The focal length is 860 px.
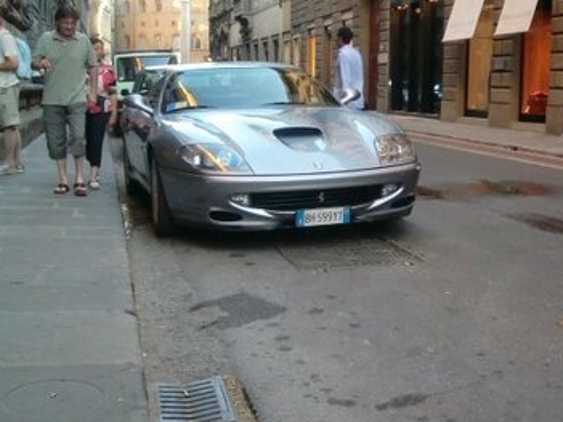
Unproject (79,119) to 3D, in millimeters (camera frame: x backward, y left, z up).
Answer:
(-8306, 1904, 868)

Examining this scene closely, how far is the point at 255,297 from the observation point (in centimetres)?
501

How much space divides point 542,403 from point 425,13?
24328 mm

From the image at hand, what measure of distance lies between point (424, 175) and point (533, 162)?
10.1ft

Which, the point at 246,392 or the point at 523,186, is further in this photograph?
the point at 523,186

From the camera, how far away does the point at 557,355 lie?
3.89 meters

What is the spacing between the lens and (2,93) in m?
9.14

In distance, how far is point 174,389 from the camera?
3626 mm

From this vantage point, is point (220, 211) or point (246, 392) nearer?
point (246, 392)

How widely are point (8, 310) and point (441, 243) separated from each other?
319 cm

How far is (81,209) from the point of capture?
7629mm

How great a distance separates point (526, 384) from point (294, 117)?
3724 mm

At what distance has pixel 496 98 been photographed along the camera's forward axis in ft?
70.3

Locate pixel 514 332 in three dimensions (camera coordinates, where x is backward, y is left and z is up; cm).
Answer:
(-423, -115, -61)

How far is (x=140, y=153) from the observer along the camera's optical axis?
7728 millimetres

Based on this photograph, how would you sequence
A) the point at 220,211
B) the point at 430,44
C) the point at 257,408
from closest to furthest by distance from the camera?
1. the point at 257,408
2. the point at 220,211
3. the point at 430,44

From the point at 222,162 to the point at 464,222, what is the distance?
230 cm

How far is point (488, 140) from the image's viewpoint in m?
17.3

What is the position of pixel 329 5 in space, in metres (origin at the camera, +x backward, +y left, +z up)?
(-36.63, -2.06, 8.80)

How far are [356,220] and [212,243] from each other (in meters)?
1.11

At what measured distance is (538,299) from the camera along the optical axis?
189 inches

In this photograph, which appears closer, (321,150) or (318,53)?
(321,150)

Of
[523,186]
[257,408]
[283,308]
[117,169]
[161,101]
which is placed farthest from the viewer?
[117,169]
